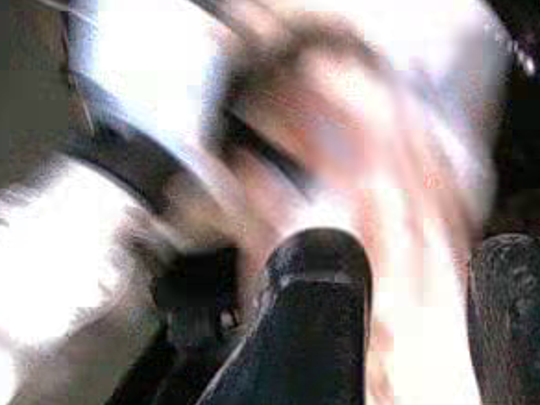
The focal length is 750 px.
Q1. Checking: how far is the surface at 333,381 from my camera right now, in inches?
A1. 2.7 in.

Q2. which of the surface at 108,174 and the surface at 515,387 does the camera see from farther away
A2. The surface at 108,174.

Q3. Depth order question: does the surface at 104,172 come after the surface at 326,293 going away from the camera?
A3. Yes.

